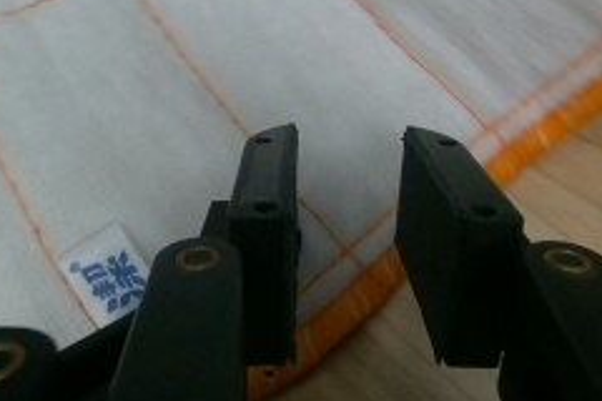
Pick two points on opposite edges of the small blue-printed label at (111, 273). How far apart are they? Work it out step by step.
Actual span ≈ 1.2 cm
Opposite edges: (79, 295), (139, 255)
Apparent span = sqrt((139 - 79)^2 + (295 - 255)^2) = 72 px
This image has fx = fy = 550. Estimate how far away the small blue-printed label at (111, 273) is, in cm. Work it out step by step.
Distance from the camera = focal length * actual span / apparent span = 550 * 1.2 / 72 = 9.2 cm
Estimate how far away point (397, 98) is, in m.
0.117
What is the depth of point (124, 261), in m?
0.094
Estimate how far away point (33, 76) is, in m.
0.127
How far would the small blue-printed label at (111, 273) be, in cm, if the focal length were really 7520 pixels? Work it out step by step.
Distance from the camera = focal length * actual span / apparent span = 7520 * 1.2 / 72 = 125.3 cm
